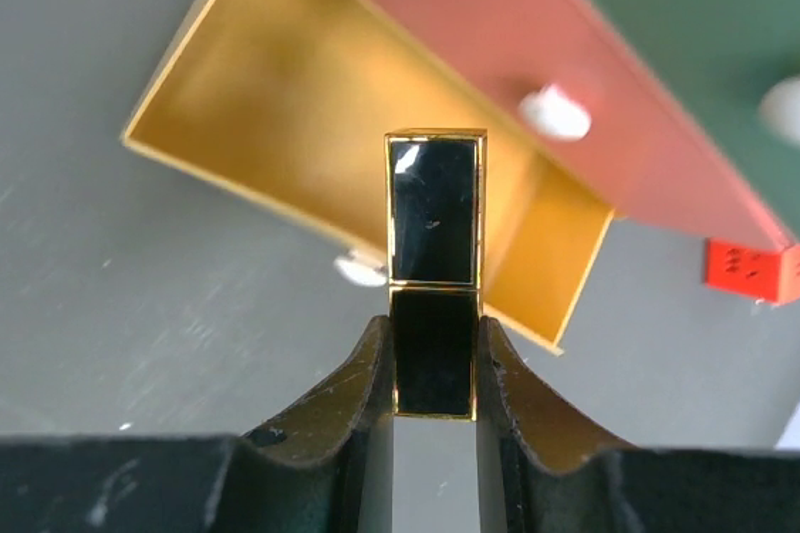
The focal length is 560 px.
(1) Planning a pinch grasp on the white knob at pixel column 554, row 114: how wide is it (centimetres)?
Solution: Around 1.3 centimetres
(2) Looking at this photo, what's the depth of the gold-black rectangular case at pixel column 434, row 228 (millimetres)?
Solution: Around 130 millimetres
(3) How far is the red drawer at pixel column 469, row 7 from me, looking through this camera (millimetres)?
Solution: Around 141 millimetres
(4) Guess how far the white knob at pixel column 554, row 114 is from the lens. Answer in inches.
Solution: Around 6.3 inches
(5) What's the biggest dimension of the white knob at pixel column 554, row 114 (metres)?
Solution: Around 0.020 metres
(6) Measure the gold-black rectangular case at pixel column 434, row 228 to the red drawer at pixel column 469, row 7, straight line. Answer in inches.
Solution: Around 2.3 inches
